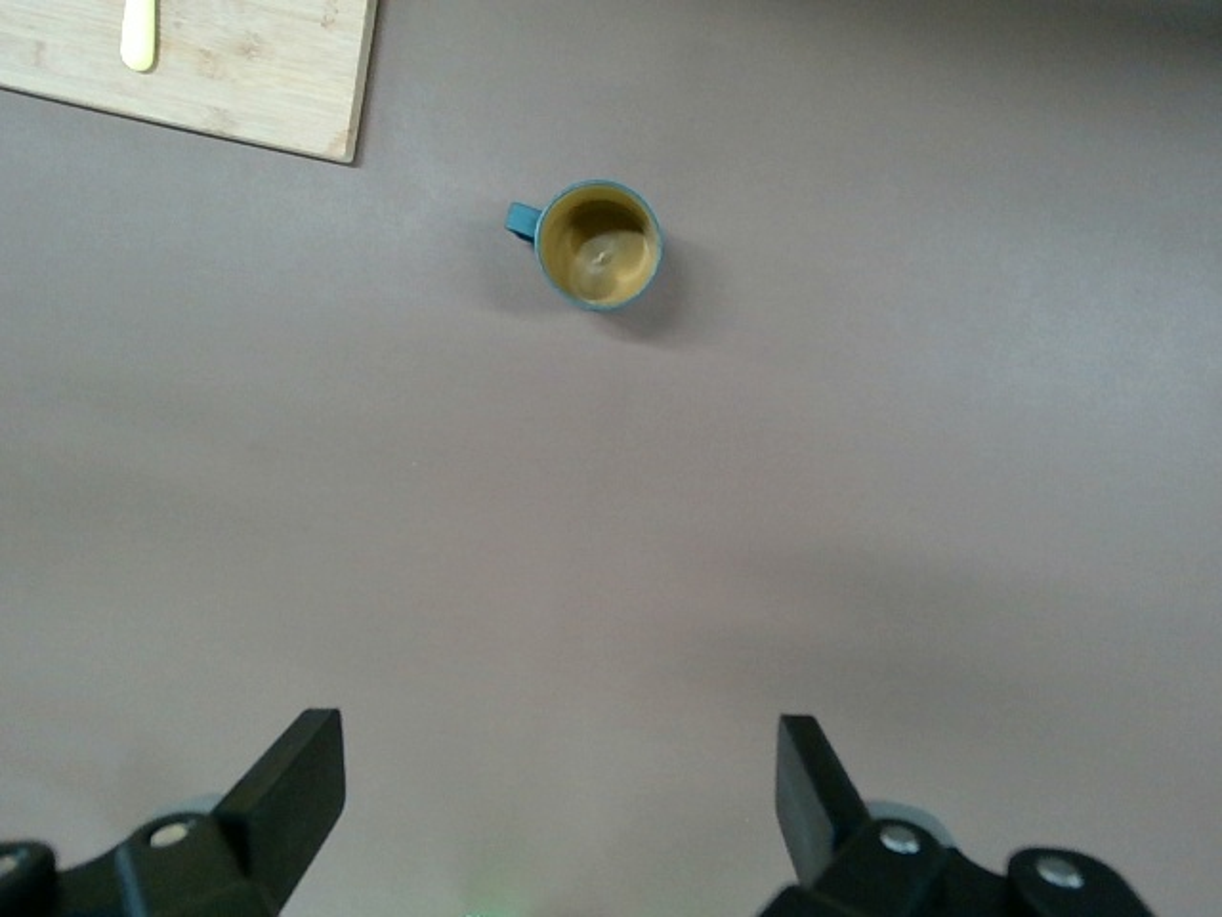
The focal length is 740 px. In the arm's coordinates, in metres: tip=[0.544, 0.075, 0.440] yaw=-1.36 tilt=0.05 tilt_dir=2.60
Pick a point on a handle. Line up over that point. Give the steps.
Handle: pixel (524, 218)
Spot straight below the gripper: (614, 454)
Offset right in the image ≈ -0.055 m
Offset up in the image ≈ 0.170 m
Image right, in the arm's axes = (cos(yaw), sin(yaw)) = (cos(-1.36), sin(-1.36)) = (0.209, -0.978)
Image up, in the arm's axes = (-sin(yaw), cos(yaw)) = (0.978, 0.209)
Move = offset right × image right + offset up × image up = -0.055 × (0.209, -0.978) + 0.170 × (0.978, 0.209) = (0.155, 0.089) m
New position = tip + move = (0.544, 0.075) + (0.155, 0.089) = (0.699, 0.164) m
Length of the move = √(0.155² + 0.089²) = 0.179 m
Lined up already (within 0.02 m)? 0.179 ≥ 0.02, so no
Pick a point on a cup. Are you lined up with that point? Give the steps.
Cup: pixel (596, 239)
Spot straight below the gripper: (614, 454)
Offset right in the image ≈ -0.010 m
Offset up in the image ≈ 0.164 m
Image right, in the arm's axes = (cos(yaw), sin(yaw)) = (cos(-1.36), sin(-1.36)) = (0.209, -0.978)
Image up, in the arm's axes = (-sin(yaw), cos(yaw)) = (0.978, 0.209)
Move = offset right × image right + offset up × image up = -0.010 × (0.209, -0.978) + 0.164 × (0.978, 0.209) = (0.158, 0.044) m
New position = tip + move = (0.544, 0.075) + (0.158, 0.044) = (0.702, 0.119) m
Length of the move = √(0.158² + 0.044²) = 0.164 m
Lined up (within 0.02 m)? 0.164 ≥ 0.02, so no
